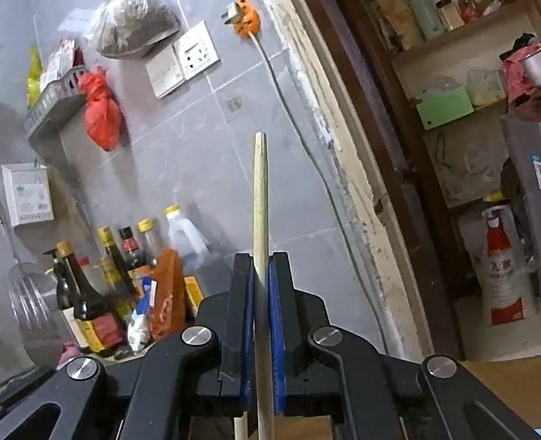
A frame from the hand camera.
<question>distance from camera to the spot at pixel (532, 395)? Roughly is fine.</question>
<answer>21 cm.</answer>
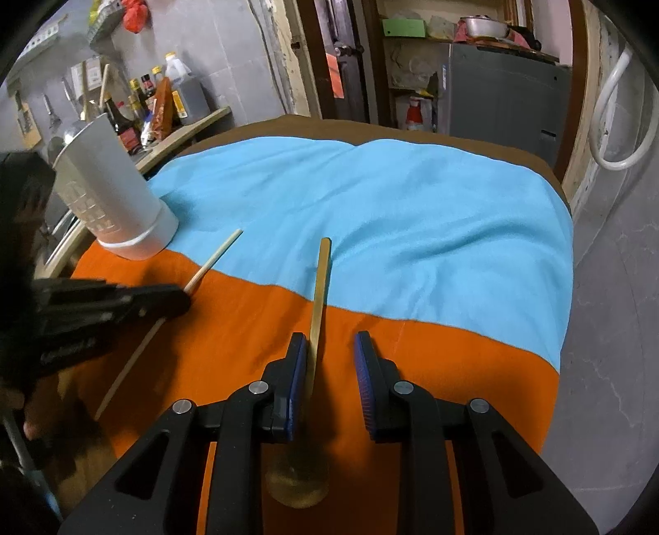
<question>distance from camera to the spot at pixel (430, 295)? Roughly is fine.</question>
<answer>13 cm.</answer>
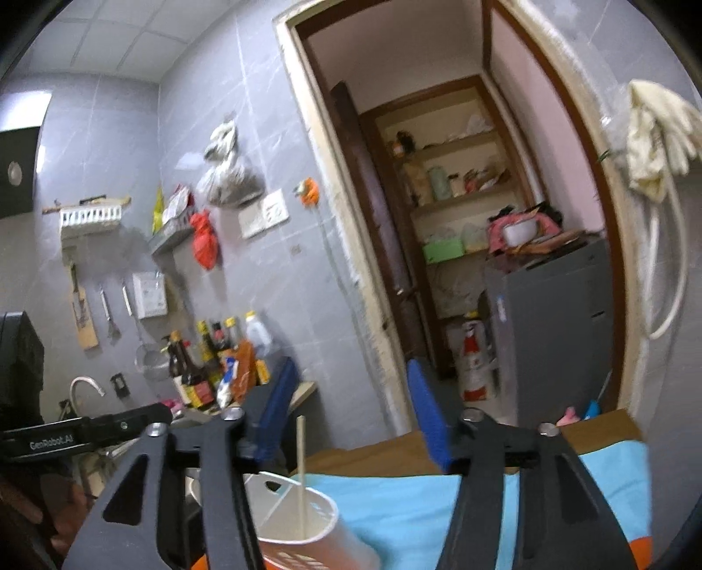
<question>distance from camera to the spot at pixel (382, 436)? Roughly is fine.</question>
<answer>72 cm.</answer>
